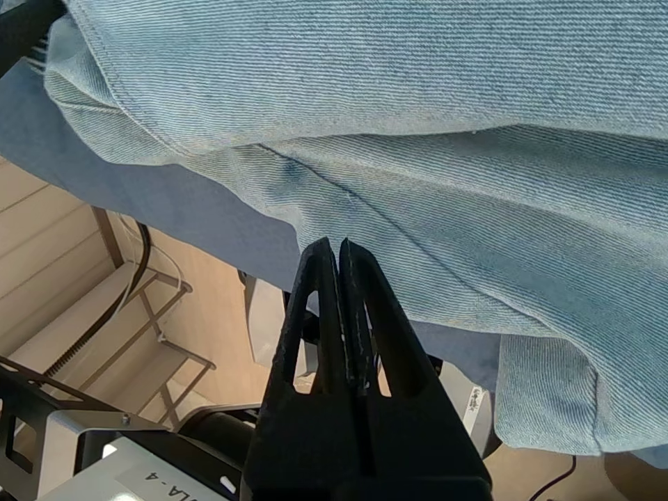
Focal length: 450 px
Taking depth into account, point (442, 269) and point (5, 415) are 59.3 cm apart.
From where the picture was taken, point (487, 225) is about 16.2 cm away.
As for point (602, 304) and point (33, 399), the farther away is point (33, 399).
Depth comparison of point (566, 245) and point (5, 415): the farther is point (5, 415).
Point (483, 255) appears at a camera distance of 16.5 cm.
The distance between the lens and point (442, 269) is 17.2 cm.
